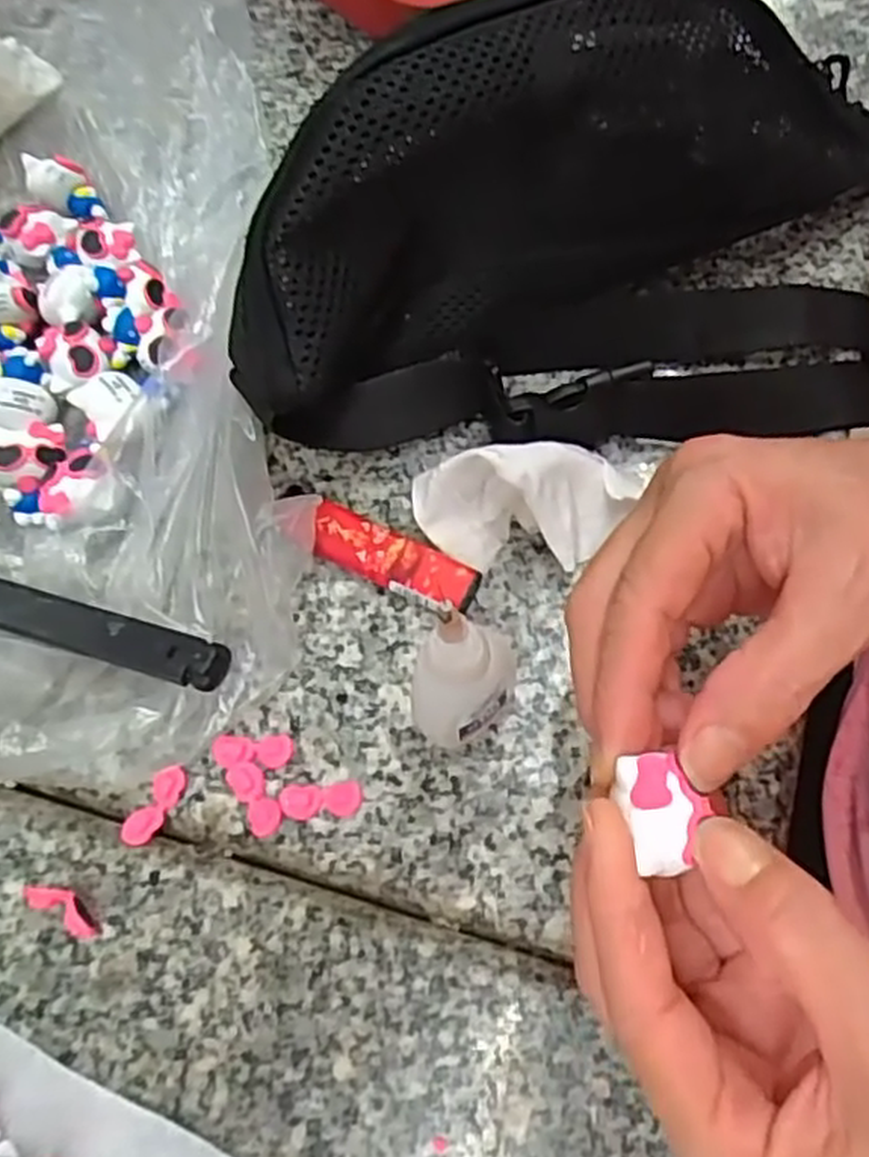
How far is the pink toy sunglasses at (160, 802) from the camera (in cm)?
26.8
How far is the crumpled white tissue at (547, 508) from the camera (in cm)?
29.8
